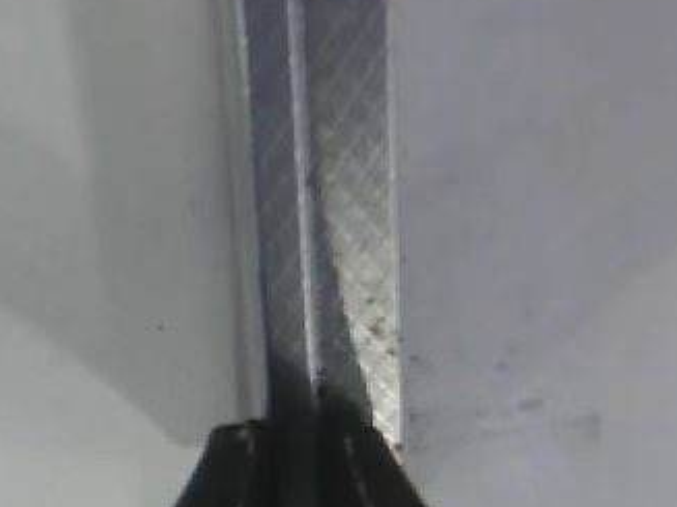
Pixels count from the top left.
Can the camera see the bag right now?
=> No.
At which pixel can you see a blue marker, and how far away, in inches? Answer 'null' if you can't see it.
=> null
Point to the grey frame rail. Answer 'null' if you can't see it.
=> column 330, row 79
